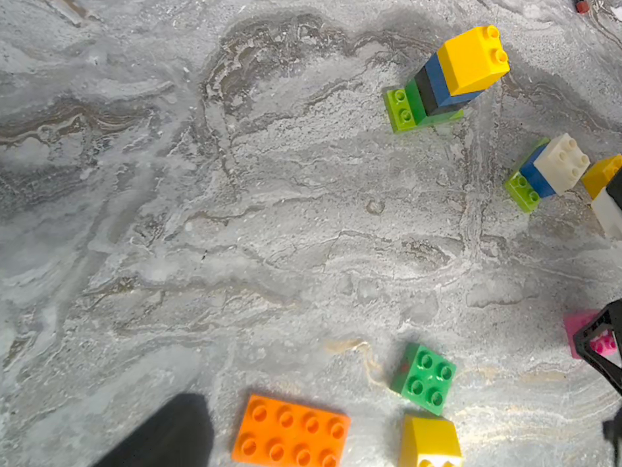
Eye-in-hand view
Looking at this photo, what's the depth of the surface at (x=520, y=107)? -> 36 cm
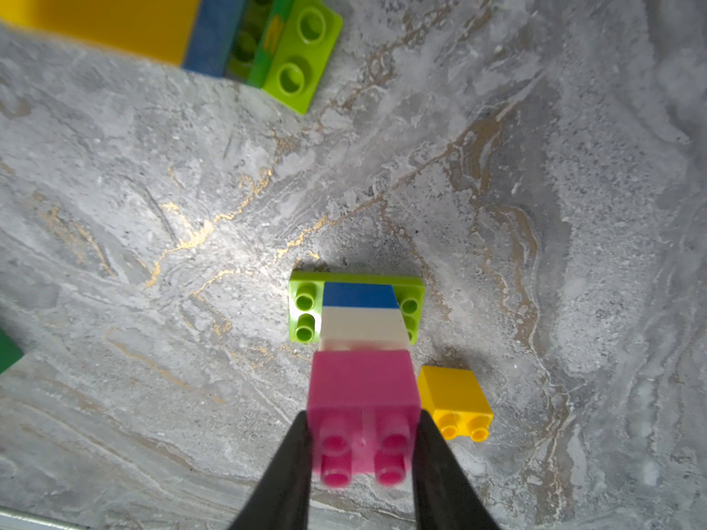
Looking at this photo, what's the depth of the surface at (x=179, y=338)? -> 16 cm
